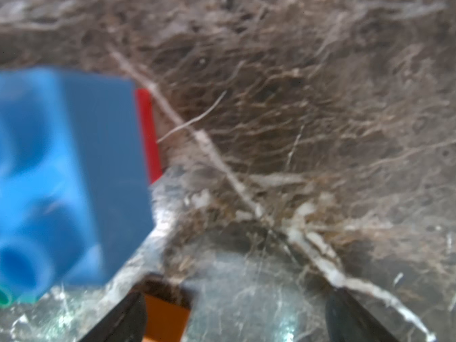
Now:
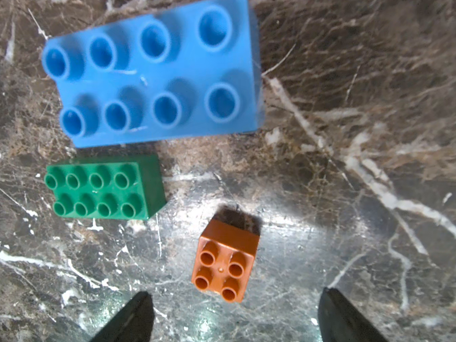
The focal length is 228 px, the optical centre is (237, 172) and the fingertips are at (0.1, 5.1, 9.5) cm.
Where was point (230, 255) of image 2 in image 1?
out of view
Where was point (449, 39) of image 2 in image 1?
[406, 105]
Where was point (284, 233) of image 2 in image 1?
[218, 307]
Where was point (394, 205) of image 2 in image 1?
[342, 283]
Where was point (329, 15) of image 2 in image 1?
[267, 60]
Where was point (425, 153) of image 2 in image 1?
[376, 230]
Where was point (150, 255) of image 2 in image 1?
[57, 326]
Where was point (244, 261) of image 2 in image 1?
out of view
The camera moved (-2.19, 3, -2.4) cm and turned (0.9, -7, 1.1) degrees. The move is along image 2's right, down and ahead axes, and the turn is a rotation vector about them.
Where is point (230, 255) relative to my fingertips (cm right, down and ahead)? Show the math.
Match in image 1: out of view, so can't triangulate
Depth by eye ≈ 12.4 cm
Right of the camera ≈ -0.4 cm
Down from the camera ≈ 4.2 cm
From the fingertips = (right, down, depth) - fingertips = (-0.4, 4.2, 12.4) - (0.1, 5.1, 9.5) = (-0.5, -0.9, 2.9) cm
Between the fingers? no
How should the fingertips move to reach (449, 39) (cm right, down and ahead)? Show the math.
Match in image 1: (406, 105)
Lens distortion: small, but non-square pixels can throw off triangulation
Depth by eye ≈ 9.4 cm
Right of the camera ≈ 8.7 cm
Down from the camera ≈ -5.1 cm
From the fingertips = (right, down, depth) - fingertips = (8.7, -5.1, 9.4) - (0.1, 5.1, 9.5) = (8.6, -10.2, -0.1) cm
Between the fingers? no
